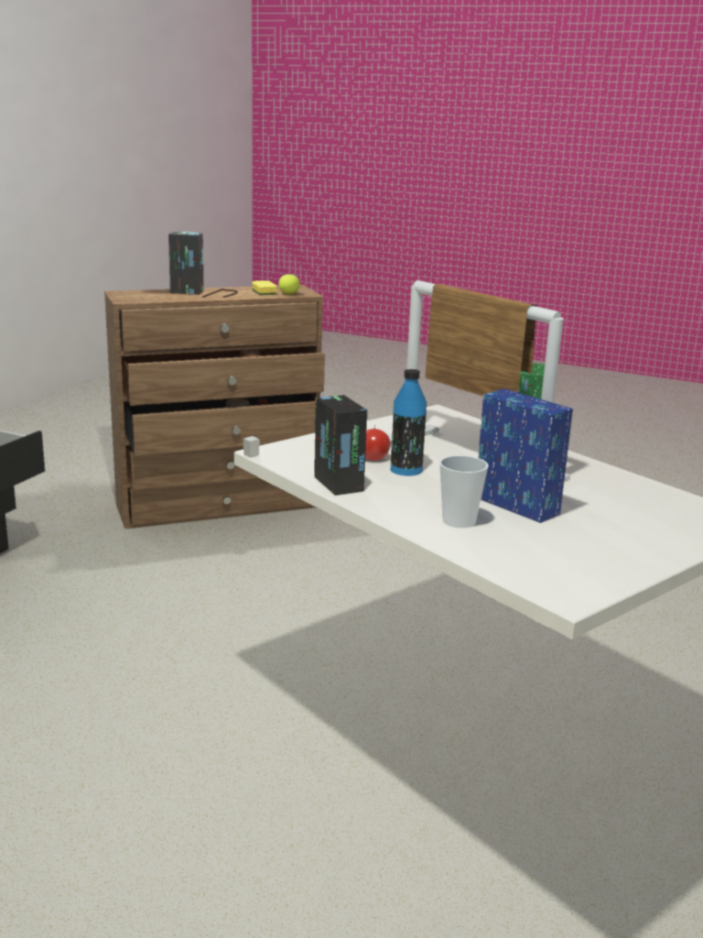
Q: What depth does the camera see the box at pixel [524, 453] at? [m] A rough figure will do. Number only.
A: 1.7
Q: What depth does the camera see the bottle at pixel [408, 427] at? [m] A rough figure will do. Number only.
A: 1.9
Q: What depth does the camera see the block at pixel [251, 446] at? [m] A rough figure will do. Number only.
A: 2.0
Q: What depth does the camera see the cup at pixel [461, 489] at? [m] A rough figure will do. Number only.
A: 1.7
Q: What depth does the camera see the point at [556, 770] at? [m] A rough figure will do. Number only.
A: 2.1
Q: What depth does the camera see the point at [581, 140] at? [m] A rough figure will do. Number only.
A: 5.0
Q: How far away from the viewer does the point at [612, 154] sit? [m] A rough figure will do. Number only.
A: 4.9
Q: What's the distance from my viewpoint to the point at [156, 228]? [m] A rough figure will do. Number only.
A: 5.0
